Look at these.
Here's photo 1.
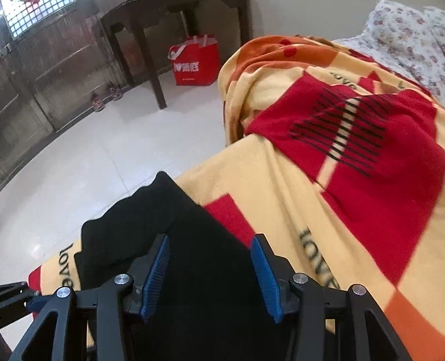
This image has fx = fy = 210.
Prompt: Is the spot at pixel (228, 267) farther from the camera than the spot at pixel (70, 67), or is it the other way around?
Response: The spot at pixel (70, 67).

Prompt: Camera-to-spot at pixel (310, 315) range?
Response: 5.4 cm.

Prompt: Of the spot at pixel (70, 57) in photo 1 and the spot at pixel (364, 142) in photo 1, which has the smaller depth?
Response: The spot at pixel (364, 142) in photo 1.

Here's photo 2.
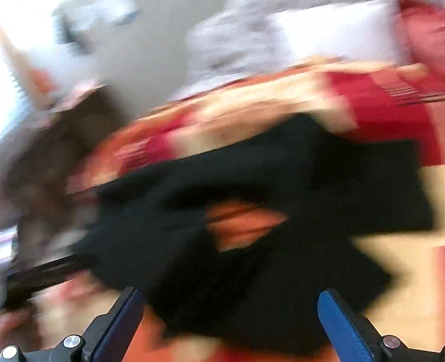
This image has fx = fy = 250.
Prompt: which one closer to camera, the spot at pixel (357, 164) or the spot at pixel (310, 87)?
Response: The spot at pixel (357, 164).

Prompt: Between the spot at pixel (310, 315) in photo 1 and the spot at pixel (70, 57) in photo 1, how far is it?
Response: 211.4 cm.

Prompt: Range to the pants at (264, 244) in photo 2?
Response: 24.6 cm.

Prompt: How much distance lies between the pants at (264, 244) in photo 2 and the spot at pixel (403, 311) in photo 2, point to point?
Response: 15.3 cm.

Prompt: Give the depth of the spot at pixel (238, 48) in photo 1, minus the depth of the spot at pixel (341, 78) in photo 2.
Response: 101.6 cm.

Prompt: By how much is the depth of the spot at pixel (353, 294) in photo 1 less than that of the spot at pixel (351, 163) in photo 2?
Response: 18.3 cm.

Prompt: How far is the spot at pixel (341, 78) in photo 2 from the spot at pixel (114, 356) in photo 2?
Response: 49.5 cm.

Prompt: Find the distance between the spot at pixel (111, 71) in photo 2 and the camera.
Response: 156.4 cm.

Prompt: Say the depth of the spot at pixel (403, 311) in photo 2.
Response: 13.5 cm.

